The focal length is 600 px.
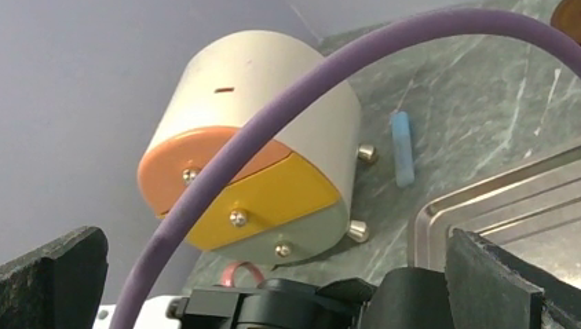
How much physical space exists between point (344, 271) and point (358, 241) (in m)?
0.041

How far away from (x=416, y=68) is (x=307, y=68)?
0.239 metres

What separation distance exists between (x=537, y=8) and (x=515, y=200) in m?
0.296

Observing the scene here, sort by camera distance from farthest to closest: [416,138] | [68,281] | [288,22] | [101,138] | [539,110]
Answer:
[288,22] > [101,138] > [416,138] > [539,110] > [68,281]

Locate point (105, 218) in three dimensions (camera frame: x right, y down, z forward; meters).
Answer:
(-0.272, 0.079, 0.880)

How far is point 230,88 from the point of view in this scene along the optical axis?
0.639 meters

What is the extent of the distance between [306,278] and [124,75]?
0.418 metres

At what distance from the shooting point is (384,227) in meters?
0.711

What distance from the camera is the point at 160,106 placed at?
0.941 metres

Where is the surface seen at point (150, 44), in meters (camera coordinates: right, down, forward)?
(-0.217, -0.186, 0.933)

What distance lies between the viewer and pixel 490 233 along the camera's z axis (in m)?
0.600

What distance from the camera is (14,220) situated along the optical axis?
0.802 m

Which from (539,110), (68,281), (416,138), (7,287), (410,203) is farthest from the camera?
(416,138)

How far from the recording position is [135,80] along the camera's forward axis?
3.004ft

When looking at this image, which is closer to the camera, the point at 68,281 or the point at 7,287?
the point at 7,287

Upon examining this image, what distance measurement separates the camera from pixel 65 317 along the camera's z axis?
0.125 metres

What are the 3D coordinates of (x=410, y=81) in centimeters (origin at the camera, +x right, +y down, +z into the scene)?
(17.2, -11.8, 85.3)

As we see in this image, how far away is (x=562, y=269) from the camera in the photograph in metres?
0.523

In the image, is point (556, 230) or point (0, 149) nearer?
point (556, 230)

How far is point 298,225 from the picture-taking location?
683 mm

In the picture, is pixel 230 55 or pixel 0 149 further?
pixel 0 149

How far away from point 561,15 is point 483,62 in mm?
105

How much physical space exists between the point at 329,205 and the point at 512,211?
0.188 meters
